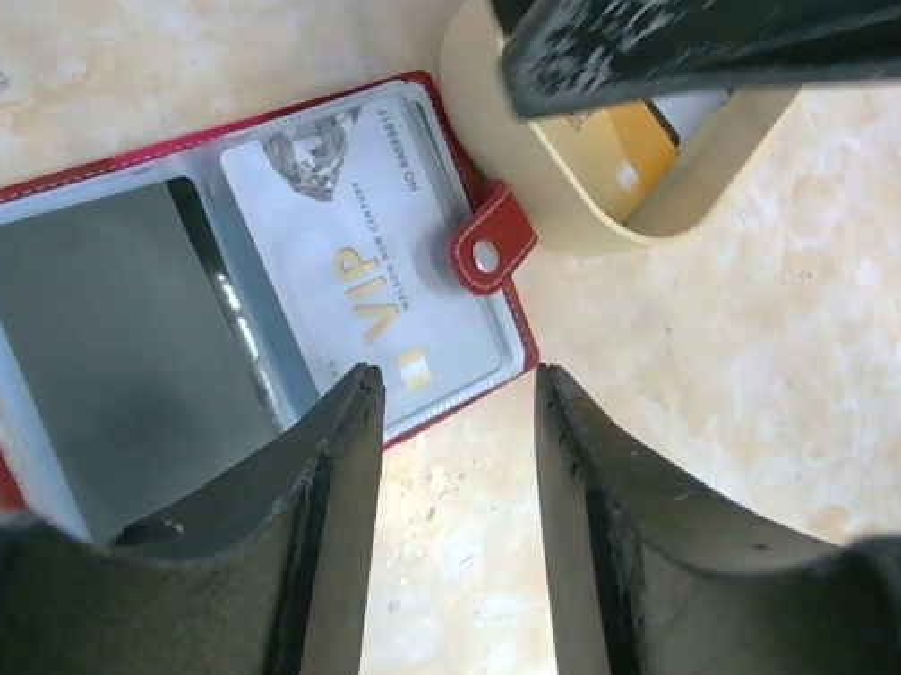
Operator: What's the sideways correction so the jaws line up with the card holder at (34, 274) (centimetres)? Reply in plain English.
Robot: I need to move sideways to line up with the card holder at (34, 274), and the move is 9.9 cm to the left.
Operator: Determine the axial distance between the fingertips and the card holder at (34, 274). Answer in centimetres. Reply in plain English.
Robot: Looking down the gripper's axis, the fingertips are behind the card holder at (34, 274) by 3.6 cm.
